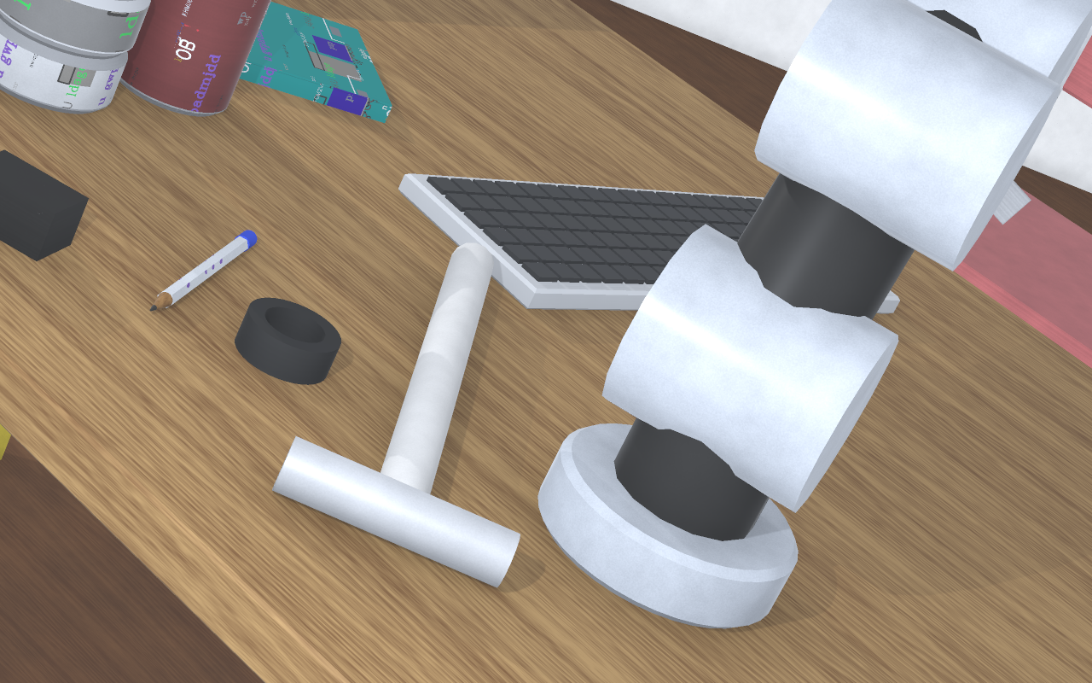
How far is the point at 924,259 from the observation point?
178.9 centimetres

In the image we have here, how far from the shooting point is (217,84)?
1424mm

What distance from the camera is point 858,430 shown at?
144.7cm

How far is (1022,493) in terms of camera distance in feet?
4.82

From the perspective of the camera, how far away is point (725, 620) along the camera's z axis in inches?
45.26

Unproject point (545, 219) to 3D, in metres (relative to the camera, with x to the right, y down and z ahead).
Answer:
(0.000, -0.074, 1.480)

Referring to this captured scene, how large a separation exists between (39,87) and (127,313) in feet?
0.71

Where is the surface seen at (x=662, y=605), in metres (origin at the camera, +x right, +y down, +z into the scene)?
(0.054, 0.123, 1.137)

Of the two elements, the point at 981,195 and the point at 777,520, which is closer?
the point at 981,195

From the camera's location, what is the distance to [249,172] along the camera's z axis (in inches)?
54.92

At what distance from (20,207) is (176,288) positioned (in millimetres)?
85

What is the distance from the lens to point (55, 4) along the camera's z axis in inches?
52.11

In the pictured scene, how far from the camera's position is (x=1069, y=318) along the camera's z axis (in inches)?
110.64

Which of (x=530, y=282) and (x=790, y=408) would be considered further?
(x=530, y=282)

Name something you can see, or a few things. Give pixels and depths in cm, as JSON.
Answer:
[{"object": "pencil", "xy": [205, 270], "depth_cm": 123.8}]

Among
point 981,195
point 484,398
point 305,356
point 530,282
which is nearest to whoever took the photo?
point 981,195

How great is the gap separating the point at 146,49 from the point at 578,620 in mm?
488

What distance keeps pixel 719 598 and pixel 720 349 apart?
0.393 ft
